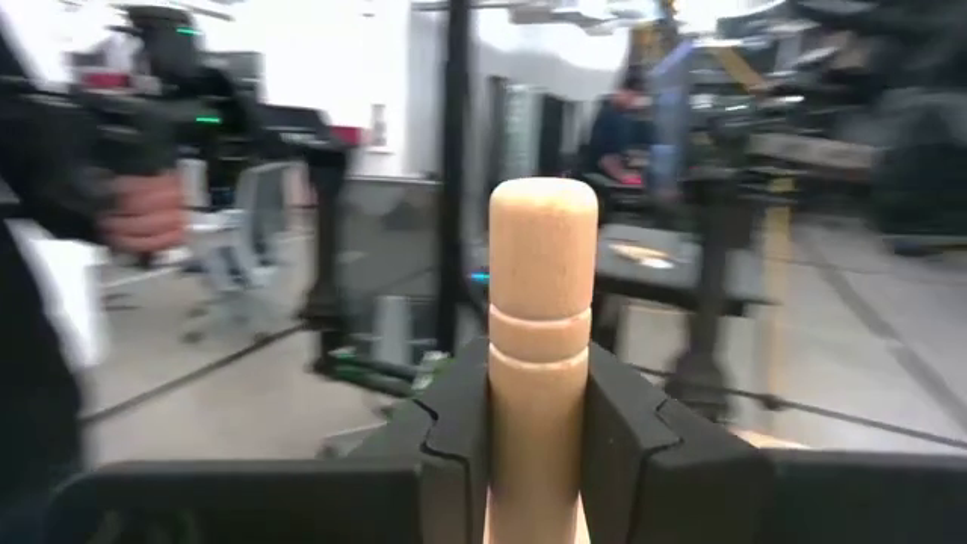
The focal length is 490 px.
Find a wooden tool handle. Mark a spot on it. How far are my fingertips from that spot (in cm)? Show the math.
Where the fingertips would meet: at (526, 358), depth ≈ 10.9 cm
Wooden tool handle: at (541, 206), depth ≈ 7.3 cm
Forward = object depth − fingertip depth = 7.3 − 10.9 = -3.6 cm
Right of the fingertips ≈ -0.1 cm
Down from the fingertips ≈ -2.9 cm
Total distance = √(forward² + right² + down²) = √((-3.6)² + (-0.1)² + (-2.9)²) = 4.6 cm
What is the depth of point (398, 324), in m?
1.504
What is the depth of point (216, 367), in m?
2.539
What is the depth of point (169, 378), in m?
2.407
